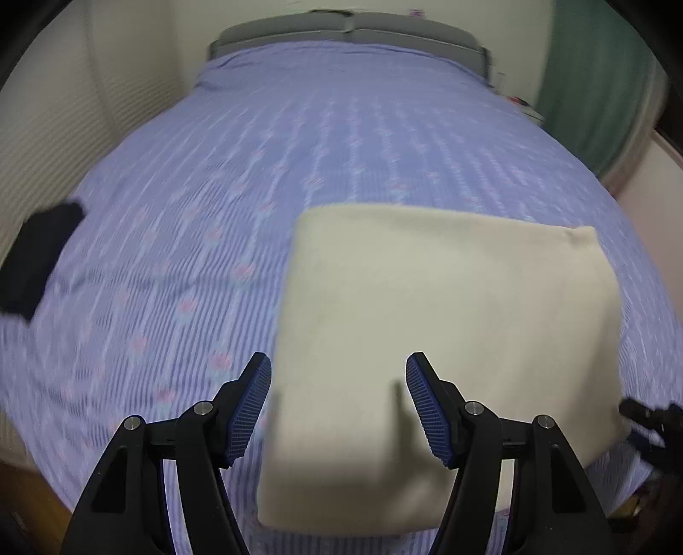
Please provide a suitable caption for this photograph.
A robot's black gripper reaches towards a cream cloth lying on a bed with a patterned bedspread.
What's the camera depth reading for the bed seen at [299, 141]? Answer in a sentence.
The distance between the lens and the bed seen at [299, 141] is 39.0 centimeters.
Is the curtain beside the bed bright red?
No, the curtain is green rather than red.
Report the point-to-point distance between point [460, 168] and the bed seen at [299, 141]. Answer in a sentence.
From point [460, 168] to the bed seen at [299, 141] it is 27.2 centimeters.
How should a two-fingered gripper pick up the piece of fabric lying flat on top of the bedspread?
It should gently pinch an edge or corner of the fabric and lift slowly, taking care not to catch the bedspread beneath.
